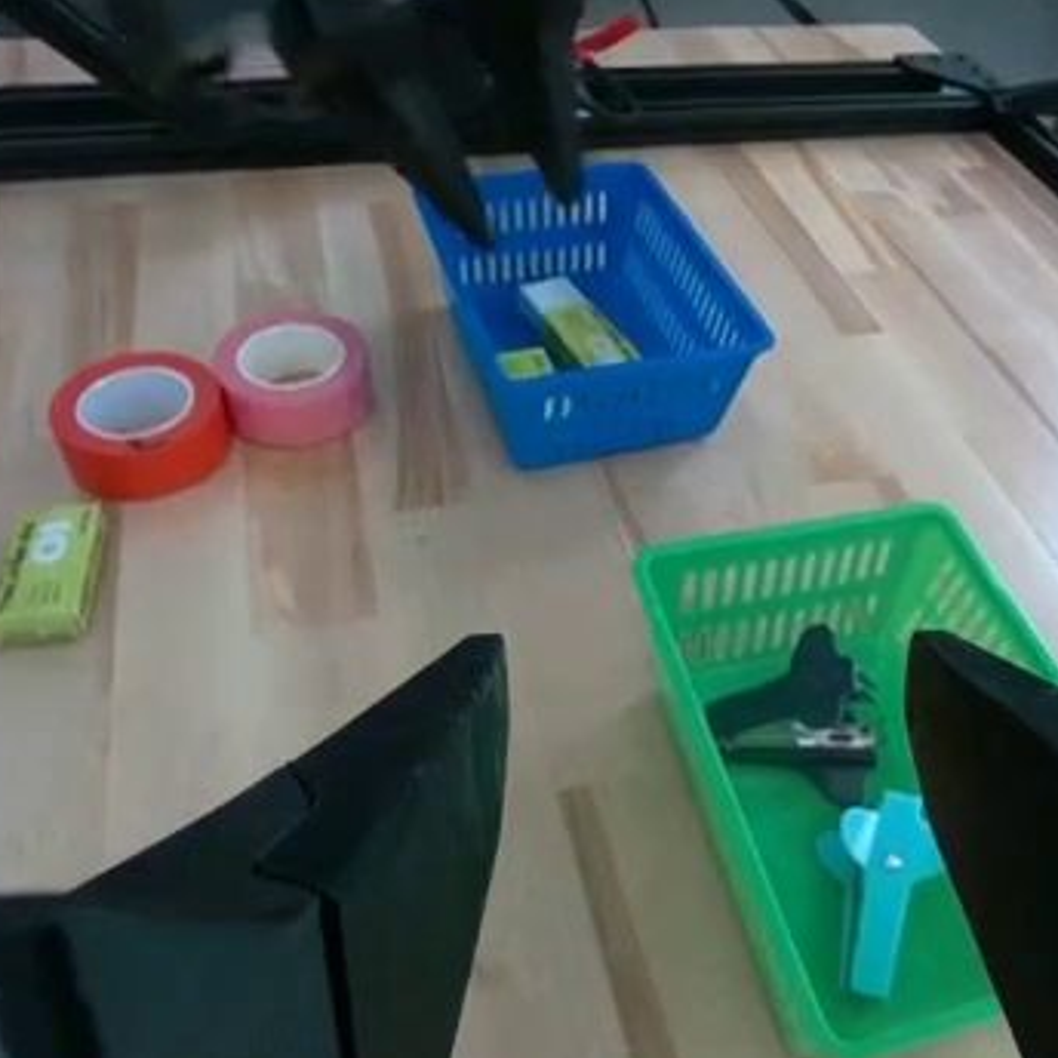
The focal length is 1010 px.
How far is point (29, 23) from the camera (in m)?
0.480
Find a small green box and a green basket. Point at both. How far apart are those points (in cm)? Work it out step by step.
Small green box: at (44, 598), depth ≈ 32.8 cm
Green basket: at (878, 573), depth ≈ 34.7 cm
Offset in the image plane ≈ 27.8 cm
Depth offset = 34.7 − 32.8 = 1.9 cm
Straight-line distance = √(offset in the image plane² + depth offset²) = √(27.8² + 1.9²) = 27.9 cm
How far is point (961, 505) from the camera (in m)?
0.424
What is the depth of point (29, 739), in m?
0.306
